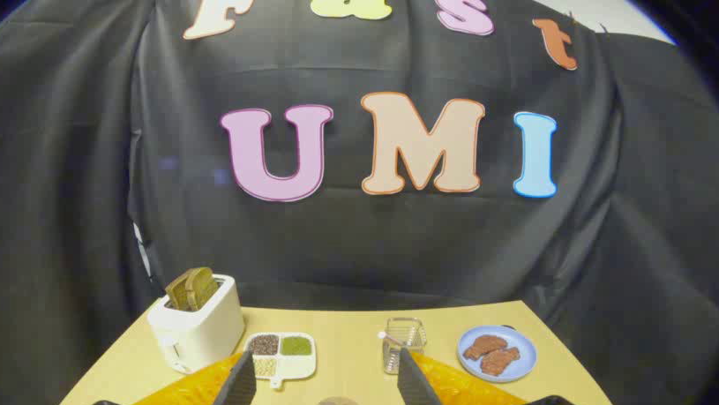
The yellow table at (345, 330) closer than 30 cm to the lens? No
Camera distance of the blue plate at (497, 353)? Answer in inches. 19.5 in
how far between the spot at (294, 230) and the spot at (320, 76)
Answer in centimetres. 50.3 cm
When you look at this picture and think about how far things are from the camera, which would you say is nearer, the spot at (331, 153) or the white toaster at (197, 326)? The white toaster at (197, 326)
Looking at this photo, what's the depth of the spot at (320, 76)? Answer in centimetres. 71.3 cm
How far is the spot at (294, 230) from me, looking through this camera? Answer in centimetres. 80.1 cm
